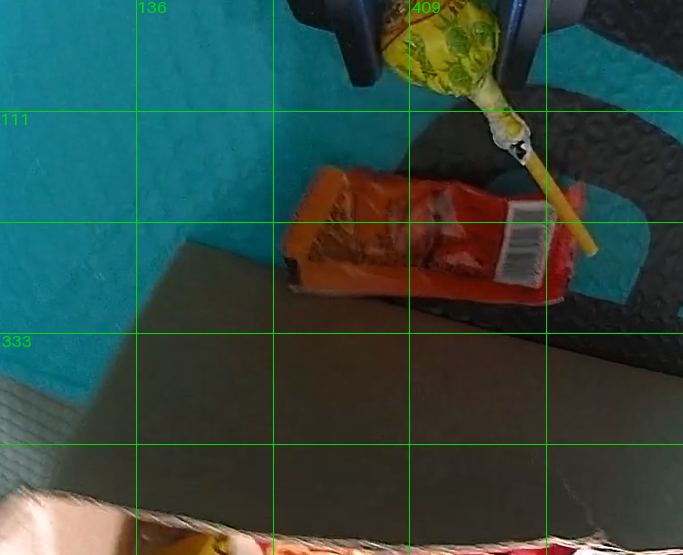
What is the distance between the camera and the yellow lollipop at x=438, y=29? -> 9.4 cm
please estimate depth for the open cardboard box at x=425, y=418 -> 10.4 cm
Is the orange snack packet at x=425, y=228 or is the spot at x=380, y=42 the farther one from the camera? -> the orange snack packet at x=425, y=228
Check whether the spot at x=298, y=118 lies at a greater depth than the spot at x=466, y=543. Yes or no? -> yes
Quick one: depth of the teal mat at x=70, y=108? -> 12.8 cm
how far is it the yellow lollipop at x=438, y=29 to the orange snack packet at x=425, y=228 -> 5.4 cm
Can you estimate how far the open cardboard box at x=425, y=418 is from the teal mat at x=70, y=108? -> 11.6 cm
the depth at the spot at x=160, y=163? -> 13.5 cm
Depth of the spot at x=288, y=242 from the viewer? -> 13.6 cm
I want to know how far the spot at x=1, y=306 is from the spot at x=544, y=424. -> 16.4 cm
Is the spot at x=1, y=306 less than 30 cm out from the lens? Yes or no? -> yes
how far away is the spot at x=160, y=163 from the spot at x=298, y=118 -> 3.8 cm
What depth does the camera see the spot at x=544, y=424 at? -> 11.3 cm
